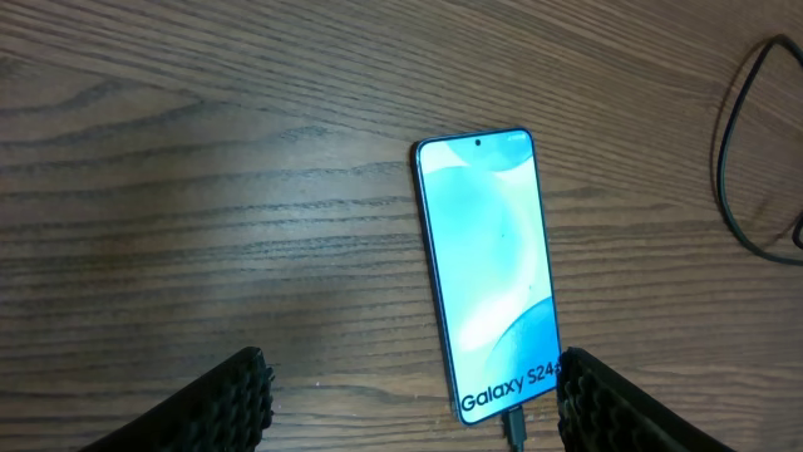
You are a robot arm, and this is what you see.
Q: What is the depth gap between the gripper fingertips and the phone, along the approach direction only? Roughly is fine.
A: 123 millimetres
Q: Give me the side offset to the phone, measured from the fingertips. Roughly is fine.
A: 48 millimetres to the right
